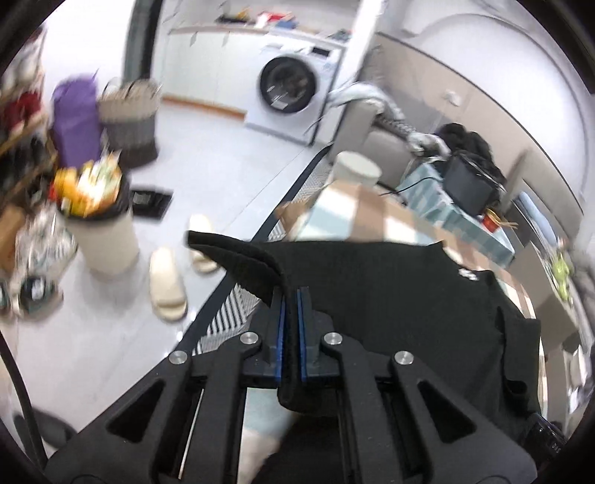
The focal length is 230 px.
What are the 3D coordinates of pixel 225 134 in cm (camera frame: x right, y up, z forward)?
(-52.0, 80.3, 168.6)

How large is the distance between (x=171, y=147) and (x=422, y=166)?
1695mm

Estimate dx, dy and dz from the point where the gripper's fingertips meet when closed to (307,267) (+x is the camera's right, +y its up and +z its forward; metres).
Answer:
(0.019, 0.000, 0.107)

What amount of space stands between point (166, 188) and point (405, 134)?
162.7 cm

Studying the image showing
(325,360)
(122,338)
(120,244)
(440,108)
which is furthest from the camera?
(440,108)

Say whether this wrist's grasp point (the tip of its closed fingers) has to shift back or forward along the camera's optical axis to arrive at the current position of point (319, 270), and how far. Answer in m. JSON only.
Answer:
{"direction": "forward", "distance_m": 0.109}

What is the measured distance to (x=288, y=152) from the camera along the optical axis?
5.559 ft

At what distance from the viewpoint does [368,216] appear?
381 mm

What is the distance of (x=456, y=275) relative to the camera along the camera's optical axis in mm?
318

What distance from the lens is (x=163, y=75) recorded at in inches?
76.74

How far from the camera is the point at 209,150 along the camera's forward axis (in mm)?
1447

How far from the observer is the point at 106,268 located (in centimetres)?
59.8

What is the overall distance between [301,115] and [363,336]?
1850 millimetres

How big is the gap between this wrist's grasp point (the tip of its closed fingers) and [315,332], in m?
0.048

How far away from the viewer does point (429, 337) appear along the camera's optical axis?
20.9cm

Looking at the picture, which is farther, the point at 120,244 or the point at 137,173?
the point at 137,173

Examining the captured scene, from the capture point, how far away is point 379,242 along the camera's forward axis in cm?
32.7

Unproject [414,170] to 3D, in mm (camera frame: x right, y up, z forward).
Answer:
(846, 425, 1340)

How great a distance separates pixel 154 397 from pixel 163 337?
68.1 cm

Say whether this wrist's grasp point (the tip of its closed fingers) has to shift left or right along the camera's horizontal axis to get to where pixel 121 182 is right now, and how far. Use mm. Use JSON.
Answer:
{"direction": "left", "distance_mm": 483}

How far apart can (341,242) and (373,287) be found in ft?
0.229

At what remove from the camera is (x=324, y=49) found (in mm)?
1321

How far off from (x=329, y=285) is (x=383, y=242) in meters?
0.150

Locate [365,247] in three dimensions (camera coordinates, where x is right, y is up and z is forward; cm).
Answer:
(10.3, -1.9, 29.8)

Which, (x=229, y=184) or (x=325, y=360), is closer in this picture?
(x=325, y=360)

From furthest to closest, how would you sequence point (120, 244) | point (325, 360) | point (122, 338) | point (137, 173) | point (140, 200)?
point (137, 173)
point (140, 200)
point (120, 244)
point (122, 338)
point (325, 360)

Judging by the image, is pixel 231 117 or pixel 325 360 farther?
pixel 231 117
